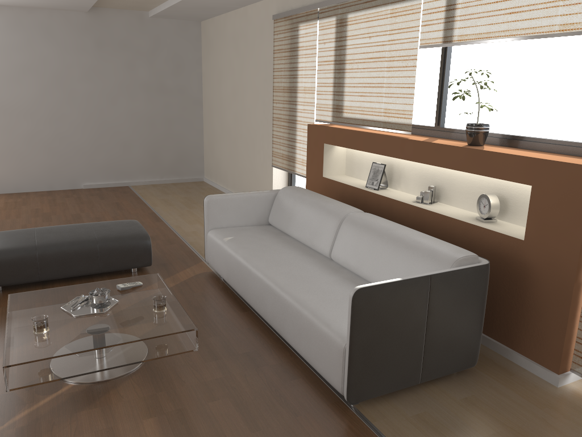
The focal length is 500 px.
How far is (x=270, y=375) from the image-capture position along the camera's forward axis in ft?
9.14

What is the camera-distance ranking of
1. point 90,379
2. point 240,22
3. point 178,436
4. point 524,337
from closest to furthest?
point 178,436, point 90,379, point 524,337, point 240,22

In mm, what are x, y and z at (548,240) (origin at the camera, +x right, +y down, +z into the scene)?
(1389, 118, 2716)

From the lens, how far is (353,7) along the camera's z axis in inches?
167

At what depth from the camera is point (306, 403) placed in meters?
2.54

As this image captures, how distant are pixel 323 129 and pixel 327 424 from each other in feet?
9.64

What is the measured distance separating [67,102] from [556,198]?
22.0 feet

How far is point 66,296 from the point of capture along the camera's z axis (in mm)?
3018

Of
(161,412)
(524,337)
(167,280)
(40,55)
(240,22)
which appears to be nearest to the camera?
(161,412)

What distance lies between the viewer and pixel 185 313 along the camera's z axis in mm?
2835

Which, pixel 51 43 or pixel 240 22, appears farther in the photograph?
pixel 51 43

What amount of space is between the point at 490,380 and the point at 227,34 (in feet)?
18.7

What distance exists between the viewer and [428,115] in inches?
155

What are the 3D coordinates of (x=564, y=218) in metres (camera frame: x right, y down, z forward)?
(1.42, 0.00, 2.63)

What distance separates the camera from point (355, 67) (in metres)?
4.28

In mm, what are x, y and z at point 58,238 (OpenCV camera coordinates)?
(-1836, 160, 3986)

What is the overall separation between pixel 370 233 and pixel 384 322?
905 millimetres

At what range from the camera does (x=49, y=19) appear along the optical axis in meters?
6.92

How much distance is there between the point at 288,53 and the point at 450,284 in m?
3.57

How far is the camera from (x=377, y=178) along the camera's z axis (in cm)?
420

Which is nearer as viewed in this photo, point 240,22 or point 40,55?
point 240,22

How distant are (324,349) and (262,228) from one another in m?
1.88

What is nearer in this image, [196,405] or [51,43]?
[196,405]
